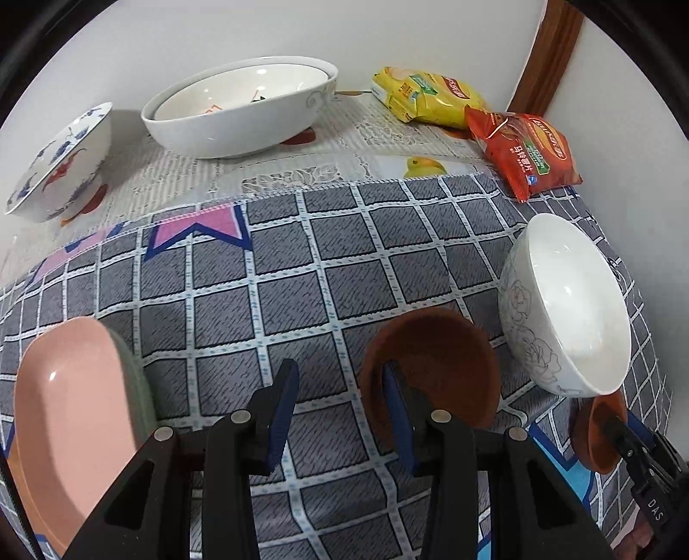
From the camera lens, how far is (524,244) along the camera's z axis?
0.115 meters

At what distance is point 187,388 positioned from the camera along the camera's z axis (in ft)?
0.393

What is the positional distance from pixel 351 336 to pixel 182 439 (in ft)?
0.329

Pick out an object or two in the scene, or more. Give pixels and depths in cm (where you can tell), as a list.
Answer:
- white bowl [564,310]: 14.9 cm
- blue-and-red patterned bowl [56,164]
- pink plate [69,422]
- green plate [140,384]: 9.8 cm

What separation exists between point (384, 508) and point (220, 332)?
13.0cm

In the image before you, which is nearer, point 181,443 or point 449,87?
point 181,443

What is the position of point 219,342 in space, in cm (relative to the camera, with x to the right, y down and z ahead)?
(-6.7, 2.4, 13.7)

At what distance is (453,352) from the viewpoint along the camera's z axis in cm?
12.7

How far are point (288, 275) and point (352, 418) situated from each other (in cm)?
9.0

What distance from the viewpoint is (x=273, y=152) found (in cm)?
21.3

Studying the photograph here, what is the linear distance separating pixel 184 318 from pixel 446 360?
0.151m

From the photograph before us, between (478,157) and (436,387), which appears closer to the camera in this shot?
(436,387)

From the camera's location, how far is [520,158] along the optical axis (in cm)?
18.8

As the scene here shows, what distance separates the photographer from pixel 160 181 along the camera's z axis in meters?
0.193

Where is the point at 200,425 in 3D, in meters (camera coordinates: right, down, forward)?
(-0.071, 0.064, 0.110)

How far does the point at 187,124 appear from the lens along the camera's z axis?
13.5cm

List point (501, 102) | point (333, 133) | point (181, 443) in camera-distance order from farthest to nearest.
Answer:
point (501, 102)
point (333, 133)
point (181, 443)

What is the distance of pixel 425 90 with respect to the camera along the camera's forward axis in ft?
0.726
